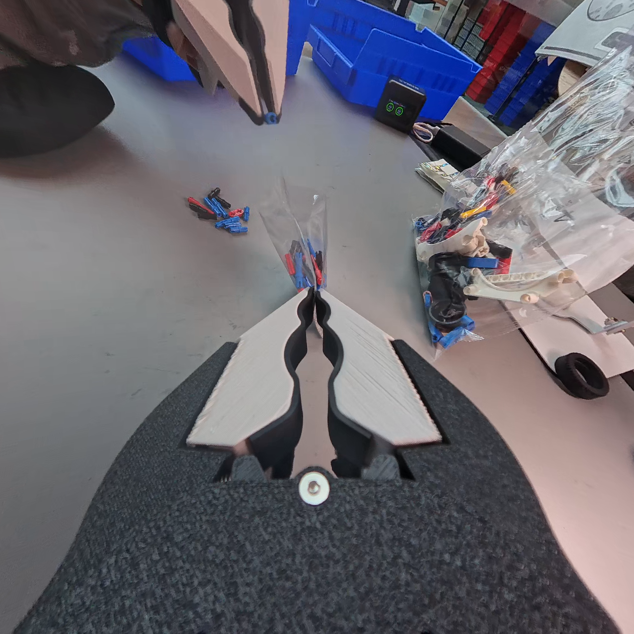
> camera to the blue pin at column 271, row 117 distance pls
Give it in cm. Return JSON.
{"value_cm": 15.5}
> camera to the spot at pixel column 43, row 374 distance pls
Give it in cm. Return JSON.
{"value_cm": 14.6}
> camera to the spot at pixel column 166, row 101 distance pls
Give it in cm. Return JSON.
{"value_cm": 32.9}
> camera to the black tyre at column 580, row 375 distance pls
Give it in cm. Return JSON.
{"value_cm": 24.2}
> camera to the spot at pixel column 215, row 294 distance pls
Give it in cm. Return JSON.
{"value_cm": 20.3}
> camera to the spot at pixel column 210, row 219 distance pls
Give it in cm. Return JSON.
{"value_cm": 24.3}
